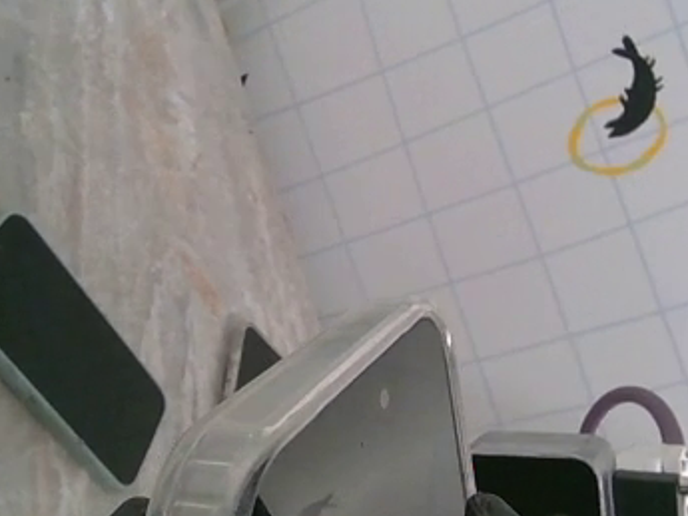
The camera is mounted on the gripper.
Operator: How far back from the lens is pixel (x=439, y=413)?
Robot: Approx. 13.5 cm.
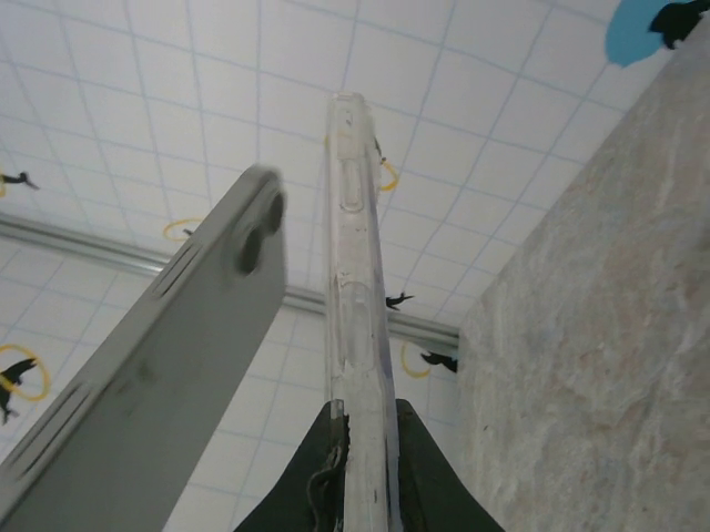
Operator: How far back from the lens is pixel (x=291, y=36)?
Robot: Approx. 43.4 cm.
